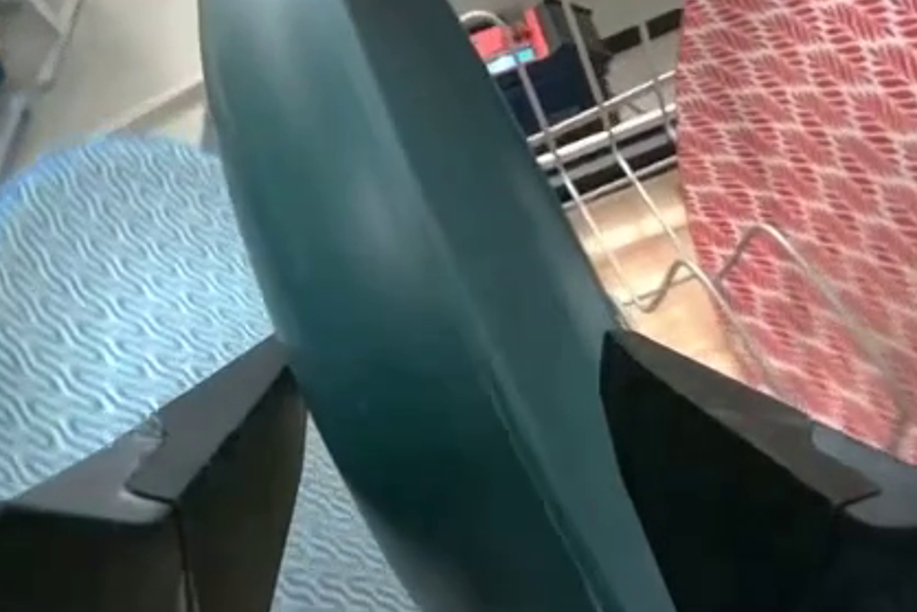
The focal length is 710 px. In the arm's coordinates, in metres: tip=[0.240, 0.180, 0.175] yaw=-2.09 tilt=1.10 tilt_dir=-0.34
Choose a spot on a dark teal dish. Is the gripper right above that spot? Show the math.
Dark teal dish: pixel (387, 275)
Spot straight below the gripper: (458, 358)
Offset right in the picture ≈ 0.000 m
Offset up in the picture ≈ -0.007 m (measured in the arm's xy plane; from this camera angle, the point appears above the landing spot)
Picture right, in the arm's axes = (cos(yaw), sin(yaw)) = (cos(-2.09), sin(-2.09)) = (-0.496, -0.868)
Picture up, in the arm's axes = (-sin(yaw), cos(yaw)) = (0.868, -0.496)
Move = offset right · picture right + offset up · picture up = 0.000 · (-0.496, -0.868) + (-0.007) · (0.868, -0.496) = (-0.006, 0.003) m
Goal = tip + move = (0.240, 0.180) + (-0.006, 0.003) = (0.234, 0.183) m
Distance to move = √((-0.006)² + 0.003²) = 0.007 m
Lined up (within 0.02 m)? 0.007 < 0.02, so yes
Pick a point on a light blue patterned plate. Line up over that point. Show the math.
Light blue patterned plate: pixel (82, 360)
Spot straight below the gripper: (458, 358)
Offset right in the picture ≈ -0.098 m
Offset up in the picture ≈ 0.033 m
Picture right, in the arm's axes = (cos(yaw), sin(yaw)) = (cos(-2.09), sin(-2.09)) = (-0.496, -0.868)
Picture up, in the arm's axes = (-sin(yaw), cos(yaw)) = (0.868, -0.496)
Move = offset right · picture right + offset up · picture up = -0.098 · (-0.496, -0.868) + 0.033 · (0.868, -0.496) = (0.077, 0.069) m
Goal = tip + move = (0.240, 0.180) + (0.077, 0.069) = (0.317, 0.249) m
Distance to move = √(0.077² + 0.069²) = 0.103 m
Already lined up (within 0.02 m)? 0.103 ≥ 0.02, so no
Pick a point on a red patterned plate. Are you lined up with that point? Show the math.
Red patterned plate: pixel (891, 143)
Spot straight below the gripper: (458, 358)
Offset right in the picture ≈ 0.105 m
Offset up in the picture ≈ 0.084 m
Picture right, in the arm's axes = (cos(yaw), sin(yaw)) = (cos(-2.09), sin(-2.09)) = (-0.496, -0.868)
Picture up, in the arm's axes = (-sin(yaw), cos(yaw)) = (0.868, -0.496)
Move = offset right · picture right + offset up · picture up = 0.105 · (-0.496, -0.868) + 0.084 · (0.868, -0.496) = (0.021, -0.133) m
Goal = tip + move = (0.240, 0.180) + (0.021, -0.133) = (0.261, 0.047) m
Distance to move = √(0.021² + (-0.133)²) = 0.135 m
Lined up (within 0.02 m)? 0.135 ≥ 0.02, so no
